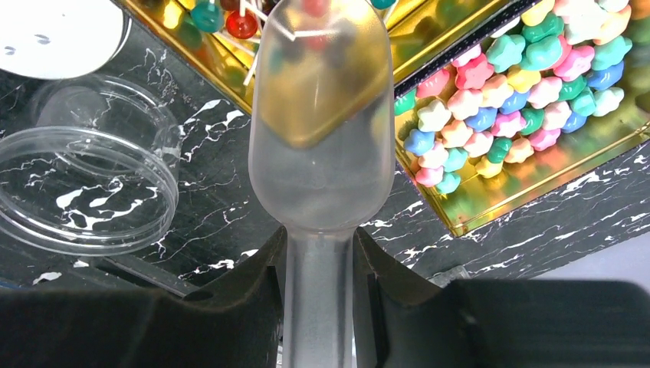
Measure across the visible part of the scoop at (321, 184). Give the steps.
Physical size ≈ 5.3 cm
Edge pixels: (252, 184), (392, 184)
Size in the image = 392 − 252 = 140 px
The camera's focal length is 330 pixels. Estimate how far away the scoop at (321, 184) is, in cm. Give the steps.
Depth = focal length × physical size / size in the image = 330 × 5.3 / 140 = 12.5 cm
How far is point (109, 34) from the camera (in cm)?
15.8
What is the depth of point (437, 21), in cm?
18.4
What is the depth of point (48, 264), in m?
0.282
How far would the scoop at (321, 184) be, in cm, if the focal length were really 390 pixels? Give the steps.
Depth = focal length × physical size / size in the image = 390 × 5.3 / 140 = 14.8 cm
